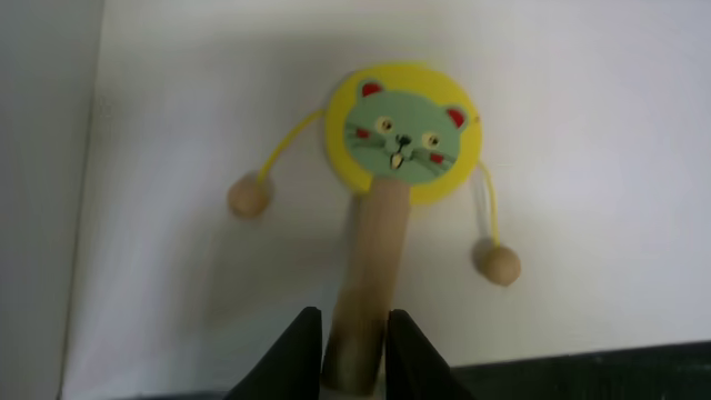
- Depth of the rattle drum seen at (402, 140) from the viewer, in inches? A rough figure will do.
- About 4 inches from the camera.
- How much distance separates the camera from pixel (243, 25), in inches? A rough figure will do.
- It's 5 inches away.
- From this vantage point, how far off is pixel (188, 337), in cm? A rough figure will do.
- It's 10 centimetres away.
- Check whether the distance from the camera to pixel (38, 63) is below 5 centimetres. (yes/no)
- No
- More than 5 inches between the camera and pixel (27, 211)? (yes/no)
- No
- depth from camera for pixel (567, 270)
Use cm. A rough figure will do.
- Its depth is about 12 centimetres.
